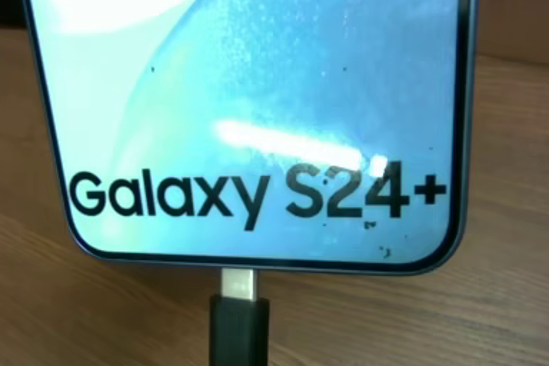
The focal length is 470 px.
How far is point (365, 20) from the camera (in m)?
0.066
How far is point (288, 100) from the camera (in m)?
0.072
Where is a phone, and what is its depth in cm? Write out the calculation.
Location: (258, 112)
Endpoints: (52, 133), (468, 133)
Size in pixels = 468 - 52 = 416 px
Actual size ~ 7.0 cm
Depth = focal length * actual size / size in pixels = 470 * 7.0 / 416 = 7.9 cm
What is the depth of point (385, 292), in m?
0.452
